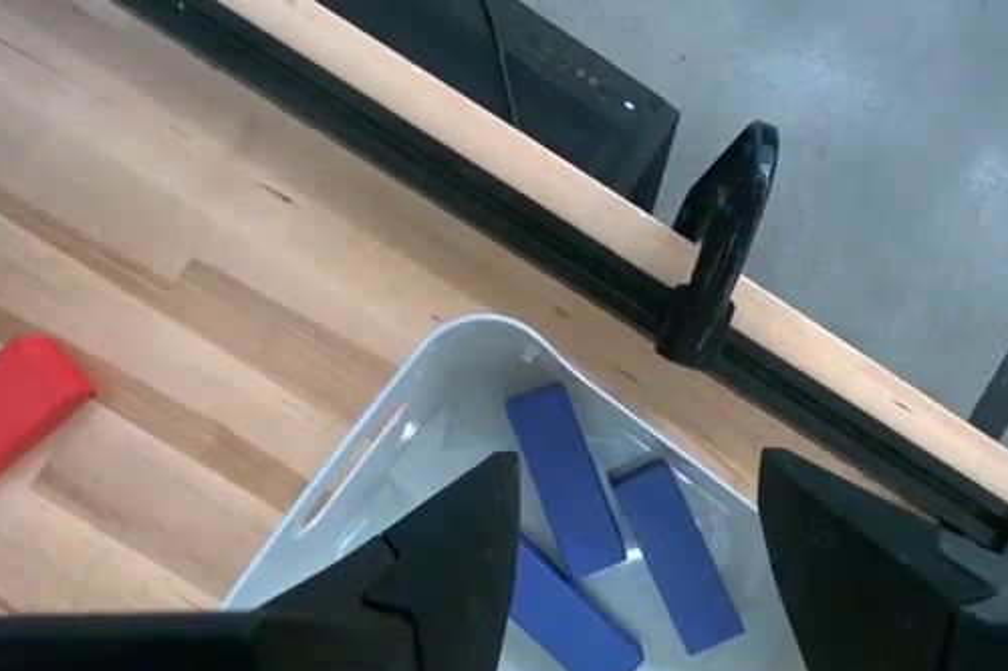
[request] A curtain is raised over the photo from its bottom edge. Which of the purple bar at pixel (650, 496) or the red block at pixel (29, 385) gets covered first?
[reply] the purple bar
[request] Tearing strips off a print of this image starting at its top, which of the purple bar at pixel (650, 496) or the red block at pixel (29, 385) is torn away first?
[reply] the red block
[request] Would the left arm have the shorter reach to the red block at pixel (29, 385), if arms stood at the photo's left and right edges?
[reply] yes
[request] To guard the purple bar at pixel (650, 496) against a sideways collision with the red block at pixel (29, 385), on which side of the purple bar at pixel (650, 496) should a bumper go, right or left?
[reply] left
